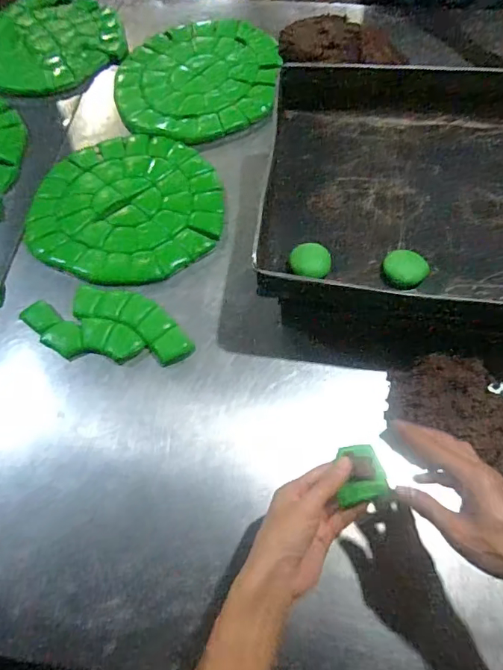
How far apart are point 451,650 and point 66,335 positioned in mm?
606

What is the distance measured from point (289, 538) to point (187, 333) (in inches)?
13.01

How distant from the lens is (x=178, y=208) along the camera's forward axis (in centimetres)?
77.0

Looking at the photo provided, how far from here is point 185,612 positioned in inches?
20.29

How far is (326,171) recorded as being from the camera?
68.1cm

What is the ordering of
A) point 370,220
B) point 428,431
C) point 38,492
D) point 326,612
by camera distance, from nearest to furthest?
point 428,431 → point 326,612 → point 38,492 → point 370,220

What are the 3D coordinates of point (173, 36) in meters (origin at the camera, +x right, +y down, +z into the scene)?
(-0.161, -0.616, 0.962)

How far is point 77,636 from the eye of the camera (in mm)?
519

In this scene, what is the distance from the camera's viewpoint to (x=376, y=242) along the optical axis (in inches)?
24.96

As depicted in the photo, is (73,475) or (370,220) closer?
(73,475)

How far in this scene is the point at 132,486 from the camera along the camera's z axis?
1.901ft

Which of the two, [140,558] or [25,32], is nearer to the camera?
[140,558]

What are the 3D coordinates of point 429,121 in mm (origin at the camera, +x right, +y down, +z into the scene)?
(269, -324, 706)

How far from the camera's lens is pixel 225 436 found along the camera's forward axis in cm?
59.9

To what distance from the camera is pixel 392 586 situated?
52.0 cm

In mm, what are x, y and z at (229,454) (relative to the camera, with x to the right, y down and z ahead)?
(-28, 150, 587)

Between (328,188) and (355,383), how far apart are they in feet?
0.92

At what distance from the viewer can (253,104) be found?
86.1cm

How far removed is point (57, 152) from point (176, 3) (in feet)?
1.60

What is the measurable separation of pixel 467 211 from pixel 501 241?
6.3cm

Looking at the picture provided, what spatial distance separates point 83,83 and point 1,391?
0.64 meters

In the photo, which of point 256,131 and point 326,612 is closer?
point 326,612

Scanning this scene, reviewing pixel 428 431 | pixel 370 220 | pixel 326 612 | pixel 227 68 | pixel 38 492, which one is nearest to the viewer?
pixel 428 431
